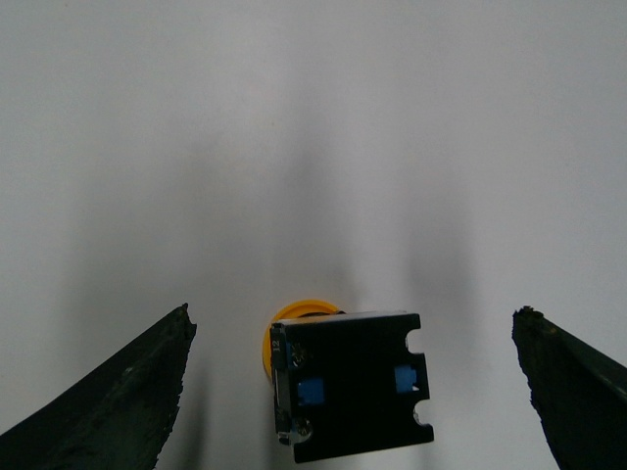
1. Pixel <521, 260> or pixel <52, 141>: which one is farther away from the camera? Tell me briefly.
Pixel <521, 260> is the more distant one.
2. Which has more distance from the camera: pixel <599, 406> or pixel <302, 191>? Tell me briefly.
Pixel <302, 191>, it's more distant.
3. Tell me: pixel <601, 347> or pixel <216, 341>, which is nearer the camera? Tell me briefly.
Pixel <216, 341> is closer.
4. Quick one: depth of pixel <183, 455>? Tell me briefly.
About 14.1 cm.
